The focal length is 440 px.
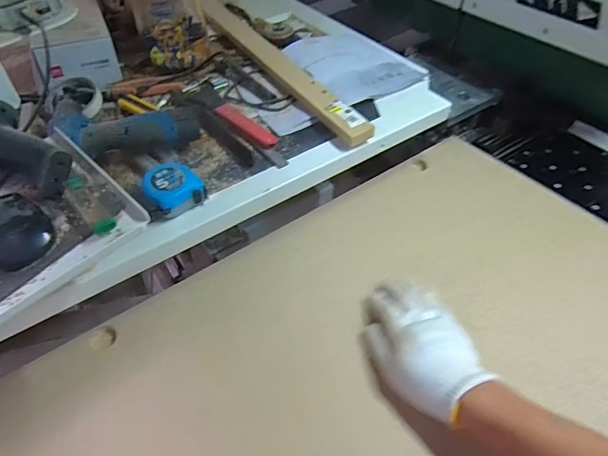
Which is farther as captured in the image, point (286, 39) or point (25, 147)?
point (286, 39)

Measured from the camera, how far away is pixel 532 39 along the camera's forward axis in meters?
0.807

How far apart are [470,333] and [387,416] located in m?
0.152

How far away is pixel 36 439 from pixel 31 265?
0.232 m

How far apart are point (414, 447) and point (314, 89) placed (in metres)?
0.512

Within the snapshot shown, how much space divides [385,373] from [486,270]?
234 millimetres

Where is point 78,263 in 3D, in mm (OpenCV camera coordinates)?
(-202, 31, 378)

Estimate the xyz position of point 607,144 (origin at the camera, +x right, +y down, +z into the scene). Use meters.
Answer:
(0.583, -0.162, 0.898)

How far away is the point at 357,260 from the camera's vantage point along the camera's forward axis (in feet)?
2.213

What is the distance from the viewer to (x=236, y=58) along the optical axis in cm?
81.1

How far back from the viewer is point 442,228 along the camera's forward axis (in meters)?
0.717

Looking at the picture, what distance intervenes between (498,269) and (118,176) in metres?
0.550

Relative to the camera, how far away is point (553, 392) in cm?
51.6

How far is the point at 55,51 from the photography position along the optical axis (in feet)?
2.218

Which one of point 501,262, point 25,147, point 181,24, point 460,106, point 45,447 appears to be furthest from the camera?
point 460,106

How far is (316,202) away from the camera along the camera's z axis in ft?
3.770

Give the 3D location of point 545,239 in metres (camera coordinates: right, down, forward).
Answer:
(0.356, 0.016, 0.681)

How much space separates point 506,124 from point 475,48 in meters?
0.170

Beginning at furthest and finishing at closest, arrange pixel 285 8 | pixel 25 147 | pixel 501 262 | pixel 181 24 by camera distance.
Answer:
pixel 285 8
pixel 181 24
pixel 501 262
pixel 25 147

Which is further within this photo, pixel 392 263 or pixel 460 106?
pixel 460 106

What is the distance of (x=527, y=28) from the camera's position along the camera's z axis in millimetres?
796

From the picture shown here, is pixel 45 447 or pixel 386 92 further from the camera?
pixel 386 92

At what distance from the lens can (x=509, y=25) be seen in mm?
819
